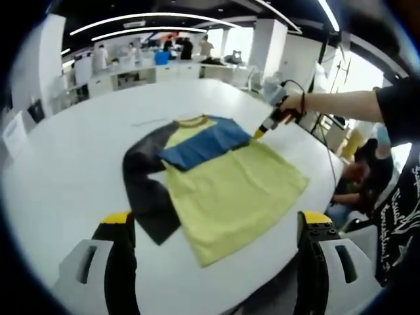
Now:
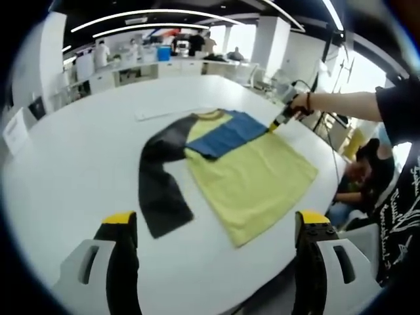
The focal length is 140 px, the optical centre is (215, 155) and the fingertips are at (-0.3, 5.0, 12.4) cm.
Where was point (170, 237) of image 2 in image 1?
[149, 251]
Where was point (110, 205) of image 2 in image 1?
[98, 213]
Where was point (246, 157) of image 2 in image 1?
[224, 168]
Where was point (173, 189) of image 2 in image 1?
[162, 196]
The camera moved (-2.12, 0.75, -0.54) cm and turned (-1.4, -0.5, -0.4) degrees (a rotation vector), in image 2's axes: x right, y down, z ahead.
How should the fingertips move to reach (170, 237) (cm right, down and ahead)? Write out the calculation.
In image 1: (149, 251)
Lens distortion: too large to triangulate
Depth by eye ~ 19.8 cm
Right of the camera ~ -7.6 cm
Down from the camera ~ 13.9 cm
Offset = (right, down, depth) - fingertips = (-7.6, 13.9, 19.8) - (-0.3, 5.0, 12.4) = (-7.3, 8.9, 7.4) cm
Would closing now pinch that exact spot? no
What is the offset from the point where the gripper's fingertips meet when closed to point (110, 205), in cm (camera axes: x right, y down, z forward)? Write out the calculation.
In image 1: (98, 213)
Lens distortion: too large to triangulate
Depth by eye ~ 21.1 cm
Right of the camera ~ -21.3 cm
Down from the camera ~ 10.2 cm
Offset = (right, down, depth) - fingertips = (-21.3, 10.2, 21.1) - (-0.3, 5.0, 12.4) = (-21.0, 5.2, 8.7) cm
Would closing now pinch that exact spot? no
